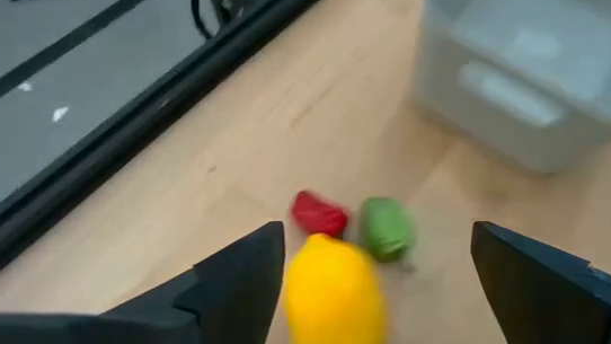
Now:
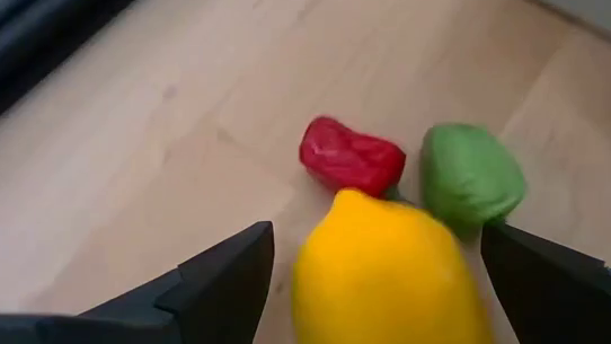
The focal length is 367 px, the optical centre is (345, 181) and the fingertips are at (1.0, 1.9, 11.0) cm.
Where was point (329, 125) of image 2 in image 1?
[307, 197]
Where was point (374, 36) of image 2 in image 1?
[338, 138]
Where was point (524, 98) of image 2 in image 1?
[424, 182]
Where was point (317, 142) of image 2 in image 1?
[300, 206]
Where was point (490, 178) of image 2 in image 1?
[394, 231]
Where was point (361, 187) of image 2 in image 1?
[324, 232]
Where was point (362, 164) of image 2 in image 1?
[324, 220]
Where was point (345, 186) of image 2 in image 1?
[314, 232]
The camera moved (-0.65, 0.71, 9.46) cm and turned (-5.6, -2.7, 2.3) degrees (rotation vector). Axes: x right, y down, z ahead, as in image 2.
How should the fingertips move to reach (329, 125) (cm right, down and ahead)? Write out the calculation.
Same point in image 1: (307, 197)
Lens distortion: small
With the camera's turn undone = (307, 197) rotated by (5.6, 2.7, -2.3) degrees = (324, 162)
Parallax in y = 162 − 125 = 37 px
Pixels from centre = 162 − 181 = -19 px
Depth = (focal length × move down − pixels from centre × move ahead) ÷ parallax = (367 × 0.71 − (-19) × 9.46) ÷ 37 = (260.57 − (-179.74)) ÷ 37 = 440.31 ÷ 37 = 11.9 cm
Right of the camera = (x − centre x) × depth ÷ focal length = (329 − 345) × 11.9 ÷ 367 = -0.5 cm
Down from the camera = (y − centre y) × depth ÷ focal length = (125 − 181) × 11.9 ÷ 367 = -1.8 cm
Offset = (right, down, depth) − fingertips = (-0.5, -1.8, 11.9) − (1.0, 1.9, 11.0) = (-1.5, -3.7, 0.9) cm
If I closed now, would that point be between the fingertips? no
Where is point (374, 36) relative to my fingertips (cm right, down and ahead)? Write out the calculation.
Same point in image 1: (338, 138)
Lens distortion: small
With the camera's turn undone = (338, 138) rotated by (5.6, 2.7, -2.3) degrees = (353, 101)
Parallax in y = 101 − 36 = 65 px
Pixels from centre = 101 − 181 = -80 px
Depth = (focal length × move down − pixels from centre × move ahead) ÷ parallax = (367 × 0.71 − (-80) × 9.46) ÷ 65 = (260.57 − (-756.8)) ÷ 65 = 1017.37 ÷ 65 = 15.7 cm
Right of the camera = (x − centre x) × depth ÷ focal length = (374 − 345) × 15.7 ÷ 367 = 1.2 cm
Down from the camera = (y − centre y) × depth ÷ focal length = (36 − 181) × 15.7 ÷ 367 = -6.2 cm
Offset = (right, down, depth) − fingertips = (1.2, -6.2, 15.7) − (1.0, 1.9, 11.0) = (0.2, -8.1, 4.7) cm
If I closed now, would that point be between the fingertips? no
